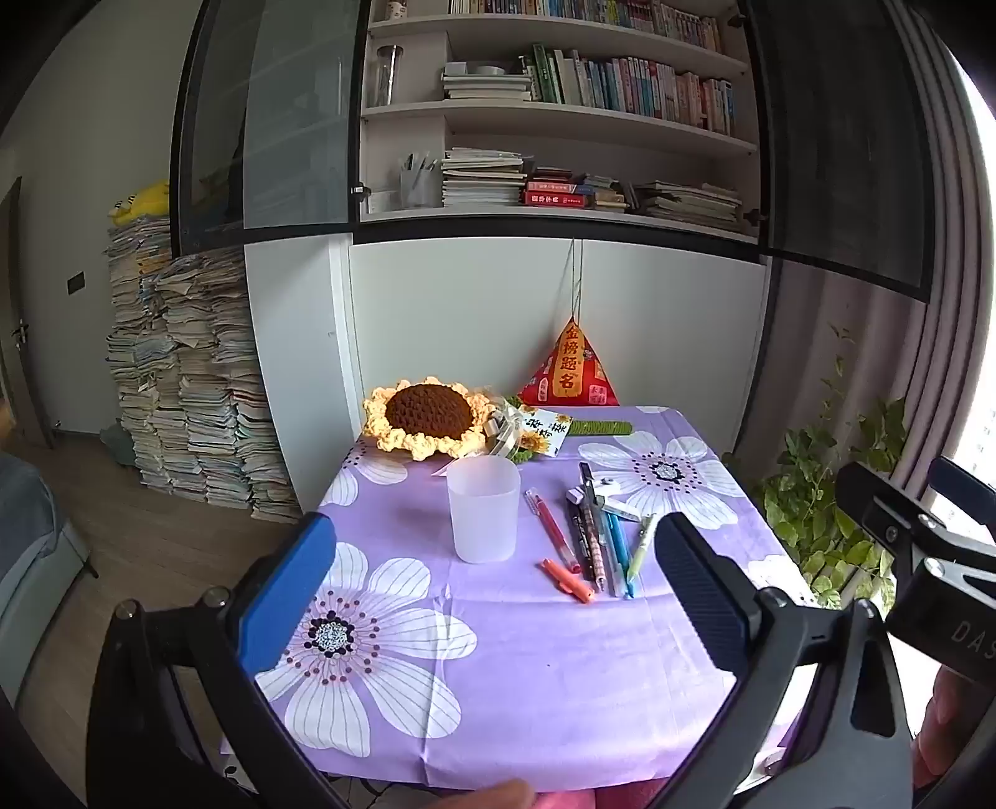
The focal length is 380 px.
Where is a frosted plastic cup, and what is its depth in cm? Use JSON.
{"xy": [482, 484], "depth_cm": 39.5}
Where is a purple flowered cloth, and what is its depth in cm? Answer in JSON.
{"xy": [423, 667], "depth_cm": 26.3}
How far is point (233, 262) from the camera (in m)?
0.760
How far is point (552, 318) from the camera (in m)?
0.847
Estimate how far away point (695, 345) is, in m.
0.879
